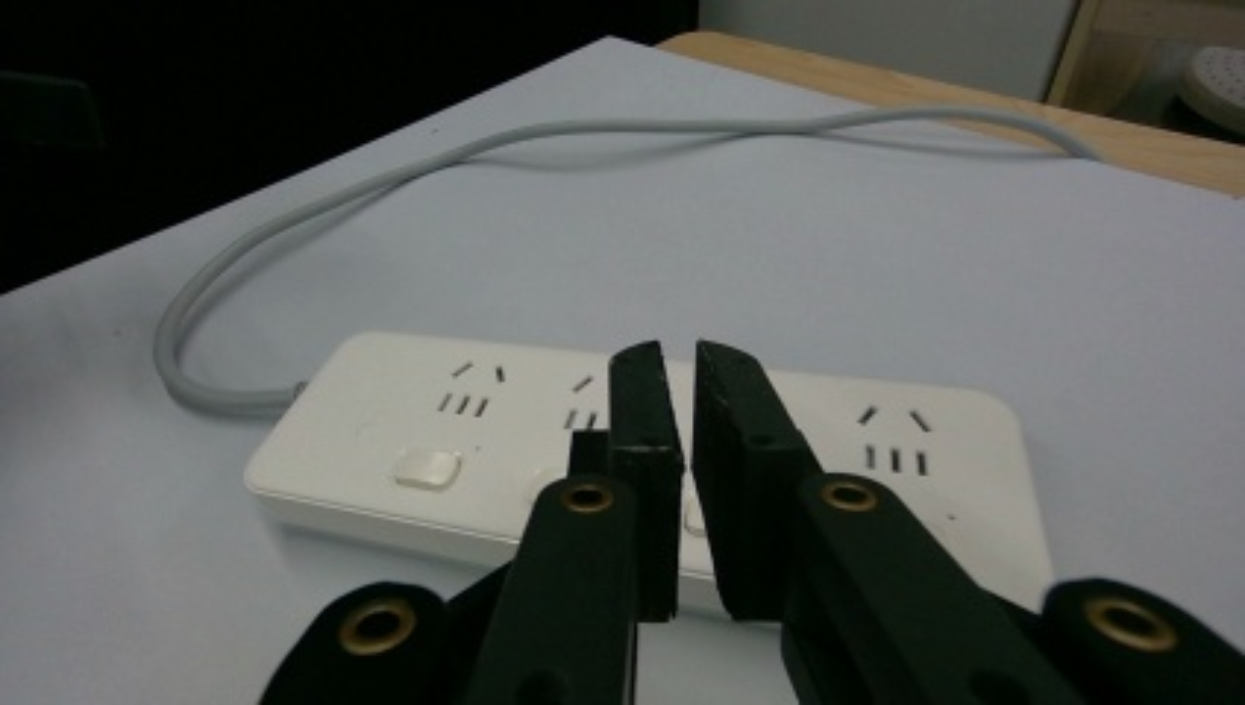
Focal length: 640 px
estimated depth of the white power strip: 18.5cm
